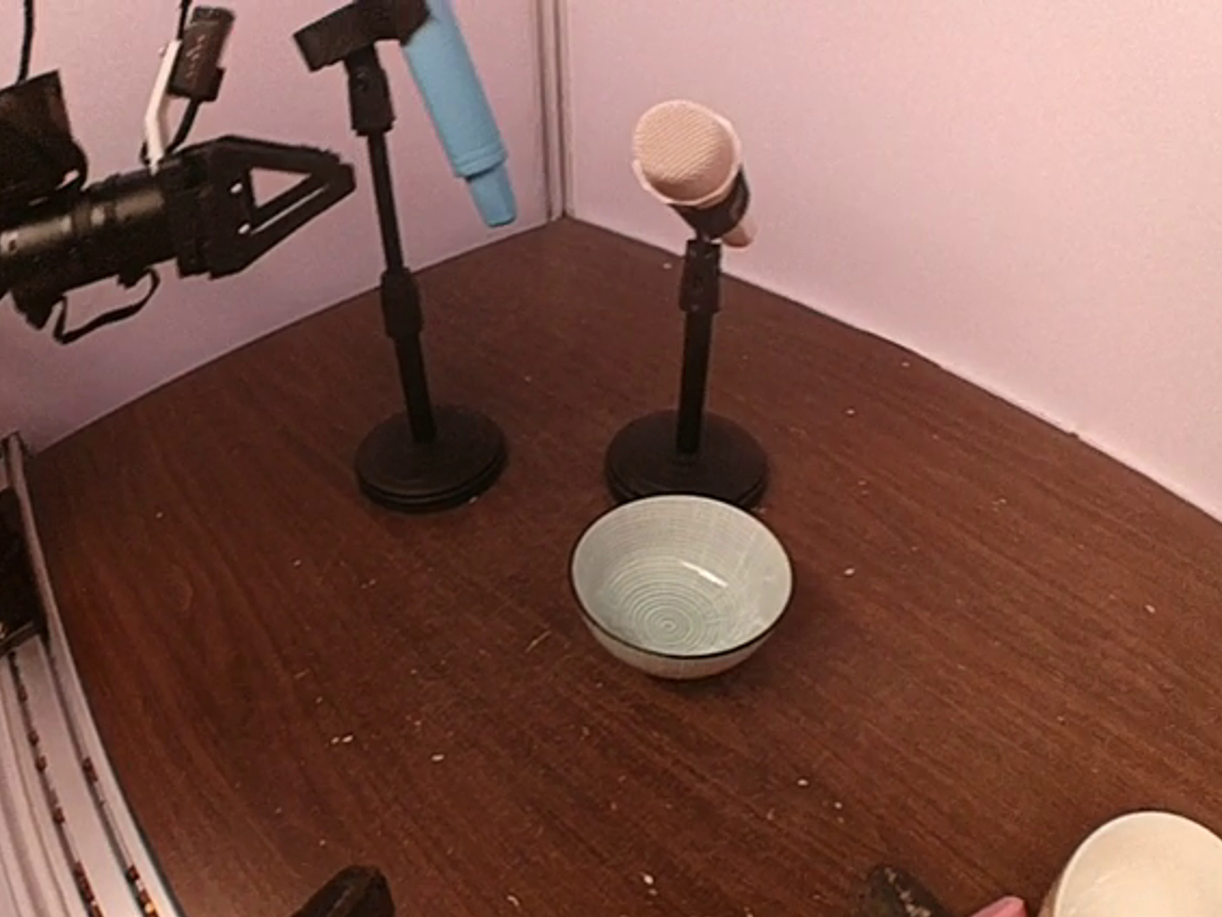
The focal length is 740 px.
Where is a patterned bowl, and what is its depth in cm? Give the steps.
Pixel: (678, 578)
Endpoints: (574, 587), (790, 587)
Size in the image = 790 − 574 = 216 px
Physical size ≈ 10.8 cm
Distance from the camera = focal length × physical size / size in the image = 740 × 10.8 / 216 = 37.0 cm
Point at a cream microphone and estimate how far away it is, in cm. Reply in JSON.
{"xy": [688, 152], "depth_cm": 29.5}
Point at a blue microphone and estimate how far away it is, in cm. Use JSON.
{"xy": [437, 55], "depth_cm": 31.2}
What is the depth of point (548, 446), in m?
0.533
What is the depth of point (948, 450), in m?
0.529
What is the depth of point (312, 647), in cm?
39.8
